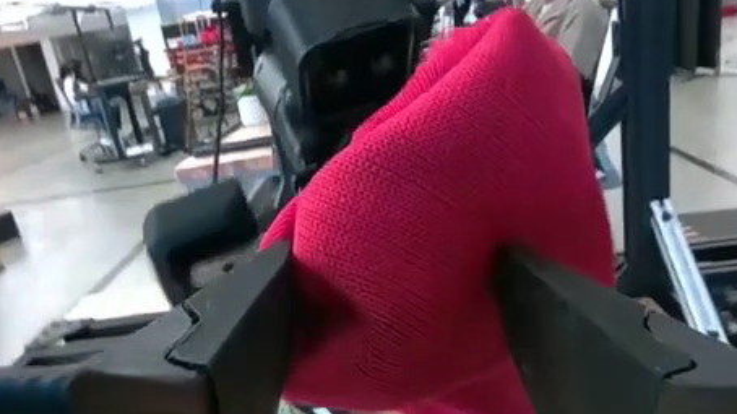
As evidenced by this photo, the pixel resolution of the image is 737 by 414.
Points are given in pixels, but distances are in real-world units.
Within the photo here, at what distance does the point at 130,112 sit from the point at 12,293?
8.034 ft

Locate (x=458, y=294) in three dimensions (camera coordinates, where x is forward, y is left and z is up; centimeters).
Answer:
(10.2, -1.7, -1.7)

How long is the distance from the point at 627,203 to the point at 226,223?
509 mm

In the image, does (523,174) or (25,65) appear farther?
(25,65)

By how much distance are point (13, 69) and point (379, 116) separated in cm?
618.6

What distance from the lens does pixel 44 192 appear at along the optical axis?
5234mm

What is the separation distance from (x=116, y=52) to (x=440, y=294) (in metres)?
5.85

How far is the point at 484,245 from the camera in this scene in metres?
0.10

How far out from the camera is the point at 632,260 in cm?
60.0

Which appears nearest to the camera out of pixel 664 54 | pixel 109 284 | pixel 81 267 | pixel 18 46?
pixel 664 54

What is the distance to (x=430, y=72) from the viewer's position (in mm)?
113

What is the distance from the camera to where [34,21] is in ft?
16.04

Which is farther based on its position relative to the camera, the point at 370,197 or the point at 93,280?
the point at 93,280

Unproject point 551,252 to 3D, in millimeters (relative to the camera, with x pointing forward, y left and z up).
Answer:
(108, -37, -9)

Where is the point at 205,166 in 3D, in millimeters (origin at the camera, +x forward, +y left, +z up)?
(1847, 580, 145)

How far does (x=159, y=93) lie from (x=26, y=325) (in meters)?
2.95

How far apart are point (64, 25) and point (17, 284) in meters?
2.75

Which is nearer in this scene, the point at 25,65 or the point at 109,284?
the point at 109,284

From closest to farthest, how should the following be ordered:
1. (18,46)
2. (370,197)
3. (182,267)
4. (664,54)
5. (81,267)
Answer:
(370,197) → (182,267) → (664,54) → (81,267) → (18,46)

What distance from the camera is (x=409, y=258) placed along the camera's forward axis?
0.10 meters

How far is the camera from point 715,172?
3313 mm

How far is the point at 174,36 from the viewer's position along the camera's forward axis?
16.727ft

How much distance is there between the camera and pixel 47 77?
510.1cm
